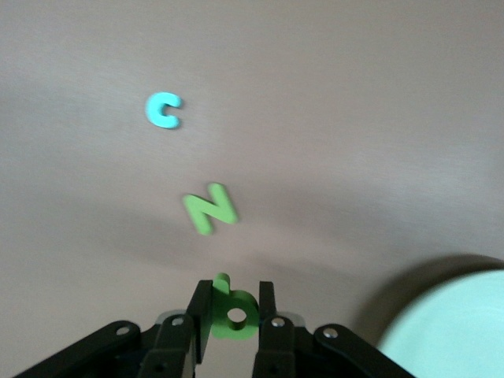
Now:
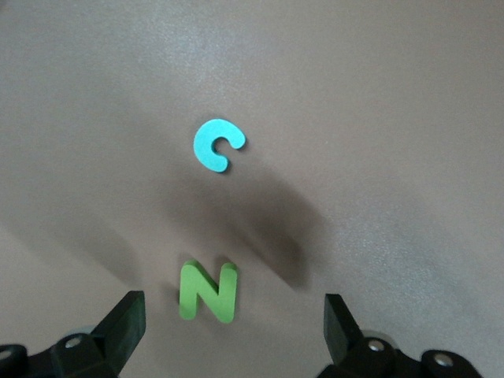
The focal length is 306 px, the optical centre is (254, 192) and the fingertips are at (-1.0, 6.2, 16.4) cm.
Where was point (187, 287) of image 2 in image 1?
[193, 211]
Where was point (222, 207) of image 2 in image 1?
[188, 150]
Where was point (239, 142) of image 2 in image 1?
[177, 103]
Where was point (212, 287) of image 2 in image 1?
[210, 203]
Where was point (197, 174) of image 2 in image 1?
[161, 137]
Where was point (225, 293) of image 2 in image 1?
[222, 203]
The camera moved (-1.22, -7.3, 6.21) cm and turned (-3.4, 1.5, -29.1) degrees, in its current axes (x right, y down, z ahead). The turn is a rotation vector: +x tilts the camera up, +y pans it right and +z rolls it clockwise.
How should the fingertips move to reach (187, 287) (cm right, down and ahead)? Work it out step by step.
In image 1: (193, 211)
Lens distortion: small
Without the rotation = (193, 211) rotated by (3.4, -1.5, 29.1) degrees = (188, 159)
Parallax in y = 159 - 287 = -128 px
Pixels from centre = 159 - 192 = -33 px
Depth = (focal length * move down - pixels from centre * move ahead) / parallax = (306 * (-7.3) - (-33) * 6.21) / (-128) = (-2233.8 - (-204.93)) / (-128) = -2028.87 / (-128) = 15.9 cm
Right of the camera = (x - centre x) * depth / focal length = (187 - 254) * 15.9 / 306 = -3.5 cm
Down from the camera = (y - centre y) * depth / focal length = (287 - 192) * 15.9 / 306 = 4.9 cm
Offset = (right, down, depth) - fingertips = (-3.5, 4.9, 15.9) - (-1.0, 6.2, 16.4) = (-2.5, -1.3, -0.5) cm
Between the fingers? maybe
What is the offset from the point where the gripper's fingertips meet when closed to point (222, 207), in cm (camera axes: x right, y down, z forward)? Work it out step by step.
In image 1: (188, 150)
Lens distortion: small
Without the rotation = (188, 150) rotated by (3.4, -1.5, 29.1) degrees = (213, 102)
Parallax in y = 102 - 207 = -105 px
Pixels from centre = 102 - 192 = -90 px
Depth = (focal length * move down - pixels from centre * move ahead) / parallax = (306 * (-7.3) - (-90) * 6.21) / (-105) = (-2233.8 - (-558.9)) / (-105) = -1674.9 / (-105) = 16.0 cm
Right of the camera = (x - centre x) * depth / focal length = (222 - 254) * 16.0 / 306 = -1.7 cm
Down from the camera = (y - centre y) * depth / focal length = (207 - 192) * 16.0 / 306 = 0.8 cm
Offset = (right, down, depth) - fingertips = (-1.7, 0.8, 16.0) - (-1.0, 6.2, 16.4) = (-0.7, -5.4, -0.4) cm
Between the fingers? no
